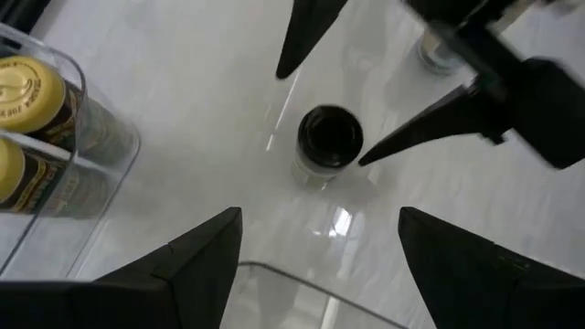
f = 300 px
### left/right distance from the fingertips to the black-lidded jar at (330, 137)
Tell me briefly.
Should be 1.3 cm right.

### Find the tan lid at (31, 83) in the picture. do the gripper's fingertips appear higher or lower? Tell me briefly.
The gripper's fingertips are lower in the picture.

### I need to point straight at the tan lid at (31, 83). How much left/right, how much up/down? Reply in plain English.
Needs 17.6 cm left and 4.2 cm up to point at the tan lid at (31, 83).

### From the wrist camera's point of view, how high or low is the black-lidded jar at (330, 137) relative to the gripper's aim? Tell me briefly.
About 0.7 cm up.

